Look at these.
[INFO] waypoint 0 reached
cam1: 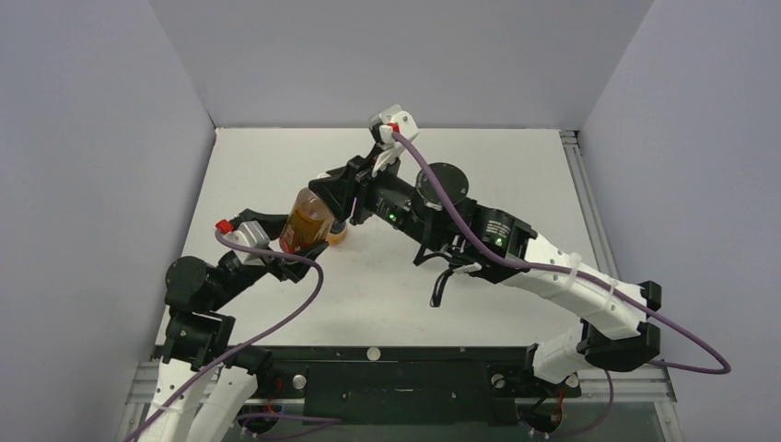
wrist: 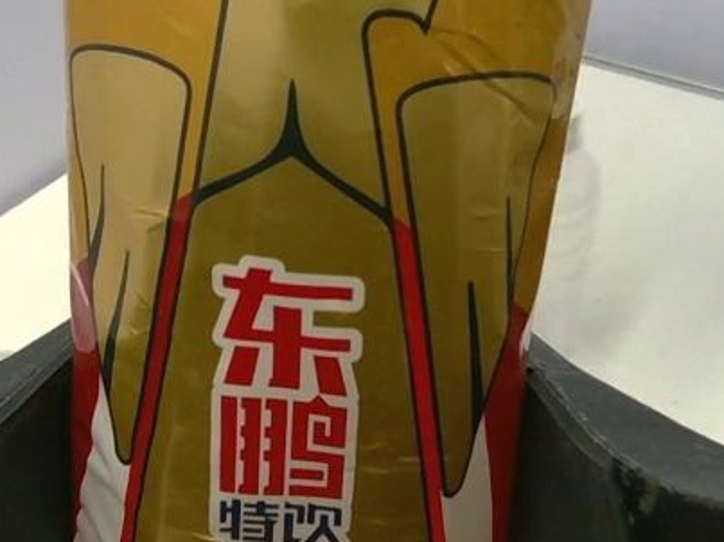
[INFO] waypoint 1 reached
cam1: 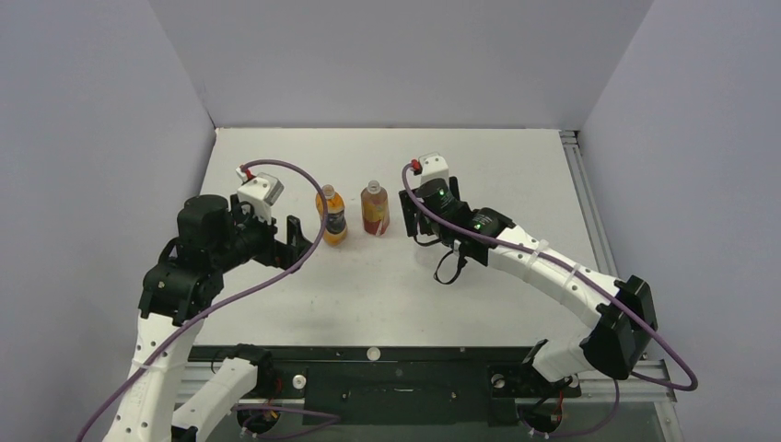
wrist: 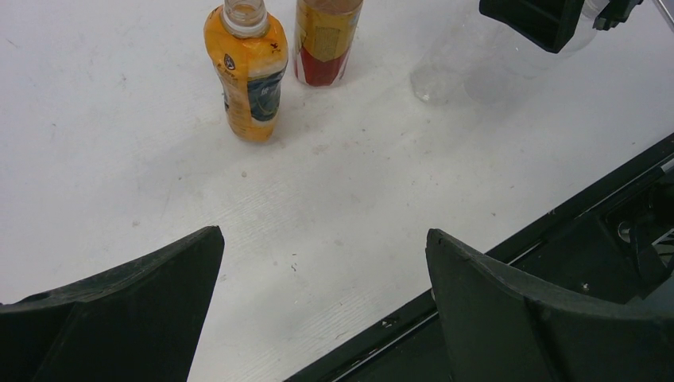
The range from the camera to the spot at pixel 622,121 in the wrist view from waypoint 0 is 0.771 m.
